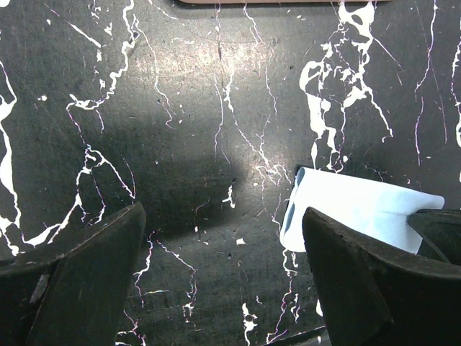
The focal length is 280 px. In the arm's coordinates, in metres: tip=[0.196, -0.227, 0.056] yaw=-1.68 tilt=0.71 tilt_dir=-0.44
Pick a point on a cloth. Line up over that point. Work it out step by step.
Cloth: at (353, 209)
Where the gripper would land: (206, 190)
Error right in the picture ≈ 0.115 m
Error up in the picture ≈ -0.023 m
Picture right, in the arm's axes = (cos(yaw), sin(yaw)) = (cos(-1.68), sin(-1.68)) = (-0.109, -0.994)
Picture up, in the arm's axes = (-sin(yaw), cos(yaw)) = (0.994, -0.109)
Move = error right * picture right + error up * picture up = 0.115 * (-0.109, -0.994) + (-0.023) * (0.994, -0.109) = (-0.035, -0.112) m
Target = tip + move = (0.196, -0.227) + (-0.035, -0.112) = (0.161, -0.339) m
Distance to move = sqrt((-0.035)^2 + (-0.112)^2) = 0.117 m
Already lined up (within 0.02 m)? 0.117 >= 0.02, so no
